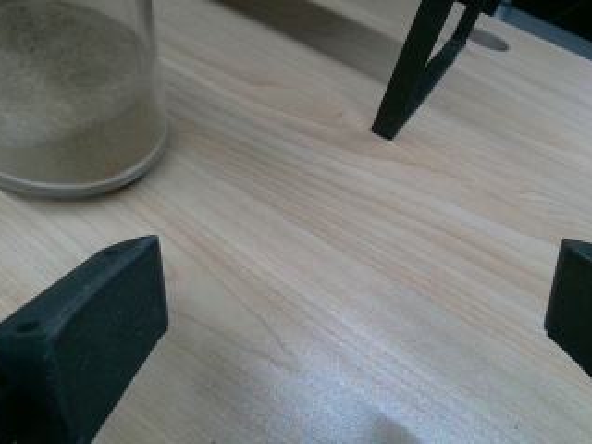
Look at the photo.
Query: which one closer to camera, the point at <350, 41> or the point at <248, 276>?
Result: The point at <248, 276>, I think.
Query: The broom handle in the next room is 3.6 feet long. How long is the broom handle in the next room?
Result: The broom handle is 3.6 feet long.
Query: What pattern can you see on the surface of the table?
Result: It has a light wood grain pattern with streaky lines.
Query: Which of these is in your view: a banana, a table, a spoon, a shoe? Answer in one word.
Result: Table
Query: From this vantage point, how far off is the spot at pixel <409, 74> in centimetres?
Result: Roughly 20.5 cm from the viewpoint.
Query: How far back from the lens is the point at <380, 352> in centimetres?
Result: Roughly 14.2 cm.
Query: What's the range from the camera to the point at <282, 258> in centimetres?
Result: Around 16.2 cm.
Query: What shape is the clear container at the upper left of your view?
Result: It looks round, like a cylinder.
